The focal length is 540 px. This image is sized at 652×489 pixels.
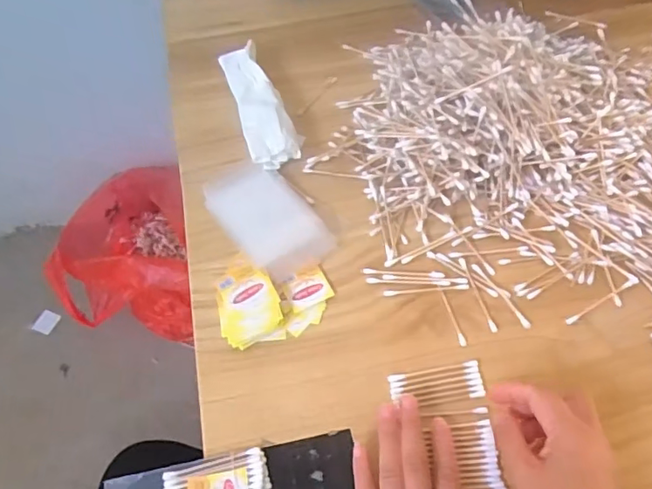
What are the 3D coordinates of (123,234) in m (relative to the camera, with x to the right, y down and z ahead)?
(-0.400, -0.020, 1.070)

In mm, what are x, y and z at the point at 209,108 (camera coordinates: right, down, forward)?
(-132, -154, 616)

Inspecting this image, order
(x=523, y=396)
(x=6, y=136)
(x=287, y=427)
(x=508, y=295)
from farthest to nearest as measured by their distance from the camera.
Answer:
(x=6, y=136) > (x=508, y=295) > (x=287, y=427) > (x=523, y=396)

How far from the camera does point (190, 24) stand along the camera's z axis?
686mm

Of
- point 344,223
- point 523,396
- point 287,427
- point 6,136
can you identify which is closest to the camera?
point 523,396

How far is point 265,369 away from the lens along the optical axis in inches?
17.56

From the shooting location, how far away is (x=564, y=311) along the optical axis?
457mm

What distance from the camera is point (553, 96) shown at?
504 mm

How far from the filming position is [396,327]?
17.94 inches

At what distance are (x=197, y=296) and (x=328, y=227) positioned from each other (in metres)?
0.136

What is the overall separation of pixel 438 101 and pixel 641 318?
0.846 feet

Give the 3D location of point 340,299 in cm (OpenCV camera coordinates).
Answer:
(1.3, 4.8, 47.3)

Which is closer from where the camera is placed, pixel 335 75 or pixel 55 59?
pixel 335 75

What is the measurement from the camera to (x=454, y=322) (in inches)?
17.91

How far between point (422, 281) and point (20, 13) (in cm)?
132.7

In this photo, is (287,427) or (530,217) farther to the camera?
(530,217)

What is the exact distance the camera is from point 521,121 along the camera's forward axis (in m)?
0.492

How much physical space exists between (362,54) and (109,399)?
77.7 centimetres

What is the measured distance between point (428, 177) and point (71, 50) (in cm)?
130.7

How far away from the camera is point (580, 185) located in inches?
19.95

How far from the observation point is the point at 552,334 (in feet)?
1.458

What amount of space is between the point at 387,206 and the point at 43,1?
4.225ft

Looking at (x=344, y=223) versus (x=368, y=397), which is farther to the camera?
(x=344, y=223)
